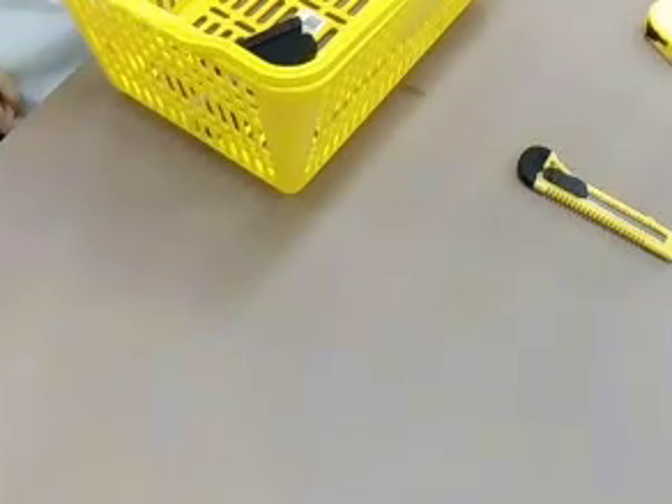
Operator: Distance of the point at (571,284) from the lens, in centimetres? Return JSON.
Robot: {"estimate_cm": 59.6}
Operator: How far does the camera sit from the knife at (601,201), in centimetres? Return JSON.
Robot: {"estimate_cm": 62.1}
Operator: What's the distance to the point at (307,472) from the camera position, in centimetres? Return JSON.
Robot: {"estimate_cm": 52.7}
